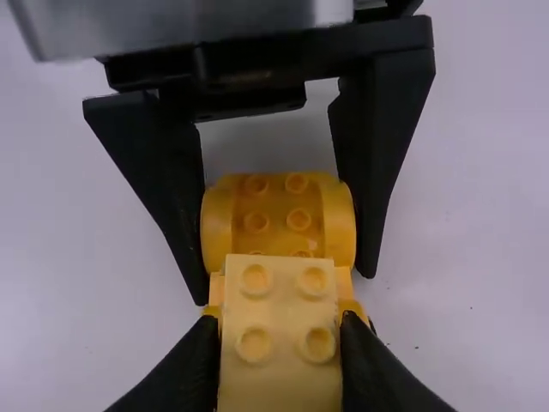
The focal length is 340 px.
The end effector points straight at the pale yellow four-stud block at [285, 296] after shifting 0 centimeters right and 1 centimeter up.
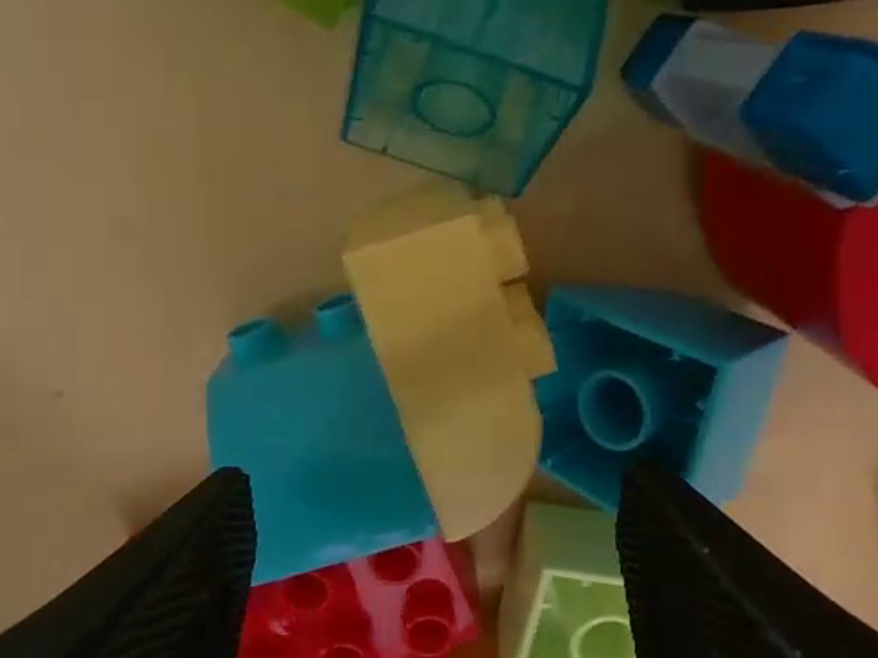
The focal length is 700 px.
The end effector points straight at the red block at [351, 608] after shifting 2 centimeters left and 4 centimeters down.
